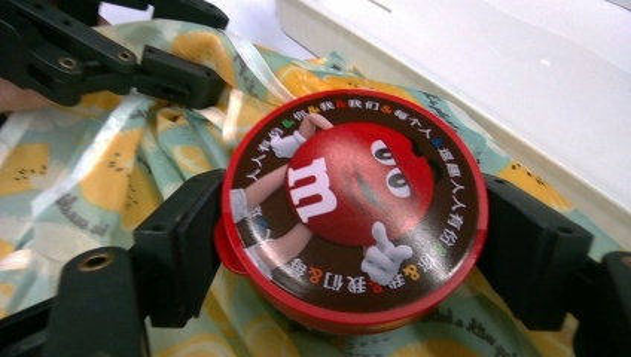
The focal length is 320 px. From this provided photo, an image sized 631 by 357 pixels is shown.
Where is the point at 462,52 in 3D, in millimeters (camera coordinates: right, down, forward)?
(94, -80, 203)

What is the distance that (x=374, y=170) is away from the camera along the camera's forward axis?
8.3 cm

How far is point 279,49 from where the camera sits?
0.213m

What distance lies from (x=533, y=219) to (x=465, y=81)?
145mm

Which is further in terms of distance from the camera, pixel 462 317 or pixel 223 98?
pixel 223 98

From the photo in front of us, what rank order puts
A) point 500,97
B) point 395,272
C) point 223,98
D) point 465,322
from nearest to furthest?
point 395,272 < point 465,322 < point 223,98 < point 500,97

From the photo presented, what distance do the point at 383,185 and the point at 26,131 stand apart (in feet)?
0.563

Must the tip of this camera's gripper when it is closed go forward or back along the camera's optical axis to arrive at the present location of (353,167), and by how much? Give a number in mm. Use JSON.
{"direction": "back", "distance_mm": 29}

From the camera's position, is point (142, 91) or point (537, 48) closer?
point (142, 91)

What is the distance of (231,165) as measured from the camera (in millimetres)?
87

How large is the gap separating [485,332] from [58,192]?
165 millimetres

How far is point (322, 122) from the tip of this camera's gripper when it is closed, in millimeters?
33

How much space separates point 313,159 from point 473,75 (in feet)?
0.510

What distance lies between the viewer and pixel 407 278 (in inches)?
2.76

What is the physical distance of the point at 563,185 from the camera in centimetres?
12.1

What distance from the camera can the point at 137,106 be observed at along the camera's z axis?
0.469 feet

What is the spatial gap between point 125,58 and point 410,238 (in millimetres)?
137

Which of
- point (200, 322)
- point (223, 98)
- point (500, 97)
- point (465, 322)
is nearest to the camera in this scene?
point (200, 322)

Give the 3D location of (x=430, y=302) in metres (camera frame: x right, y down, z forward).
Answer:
(0.024, 0.026, 0.067)

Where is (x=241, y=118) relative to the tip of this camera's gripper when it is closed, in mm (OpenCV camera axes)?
(-40, -35, 27)

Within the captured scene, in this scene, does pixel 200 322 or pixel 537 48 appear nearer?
pixel 200 322

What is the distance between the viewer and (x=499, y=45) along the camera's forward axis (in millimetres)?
205

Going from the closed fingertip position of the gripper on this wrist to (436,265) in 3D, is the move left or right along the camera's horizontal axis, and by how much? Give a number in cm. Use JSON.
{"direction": "right", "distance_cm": 1.8}

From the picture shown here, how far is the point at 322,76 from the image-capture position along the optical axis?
0.125 m

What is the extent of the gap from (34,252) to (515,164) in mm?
147

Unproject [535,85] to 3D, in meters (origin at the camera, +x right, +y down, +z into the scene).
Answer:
(0.129, -0.055, 0.187)

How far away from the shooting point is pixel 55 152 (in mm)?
159
